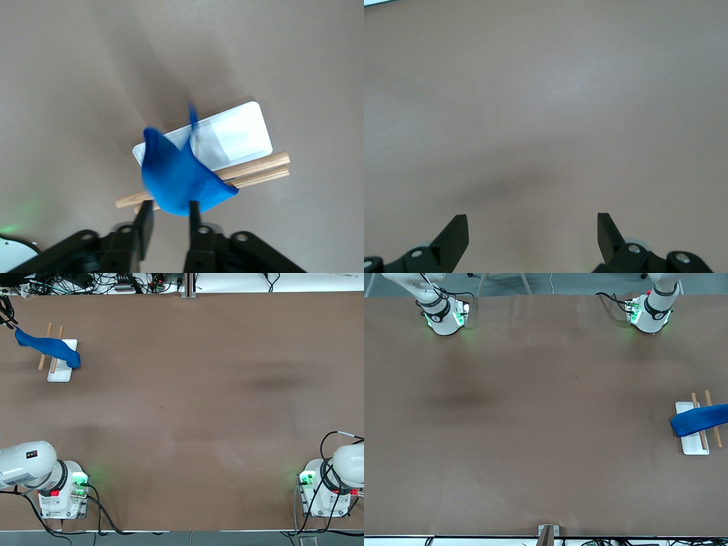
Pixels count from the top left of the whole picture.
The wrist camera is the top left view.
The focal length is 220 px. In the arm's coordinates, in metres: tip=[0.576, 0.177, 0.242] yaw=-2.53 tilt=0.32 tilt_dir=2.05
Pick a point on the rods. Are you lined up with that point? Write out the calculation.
Rods: pixel (261, 168)
Going straight down, the gripper lands at: (183, 118)
Error right in the picture ≈ 0.102 m
Error up in the picture ≈ -0.020 m
Picture right, in the arm's axes = (cos(yaw), sin(yaw)) = (cos(-2.53), sin(-2.53)) = (-0.819, -0.574)
Picture up, in the arm's axes = (-sin(yaw), cos(yaw)) = (0.574, -0.819)
Move = error right × picture right + error up × picture up = 0.102 × (-0.819, -0.574) + (-0.020) × (0.574, -0.819) = (-0.095, -0.042) m
Target = tip + move = (0.576, 0.177) + (-0.095, -0.042) = (0.481, 0.135) m
Length of the move = √((-0.095)² + (-0.042)²) = 0.104 m
Lined up (within 0.02 m)? 0.104 ≥ 0.02, so no
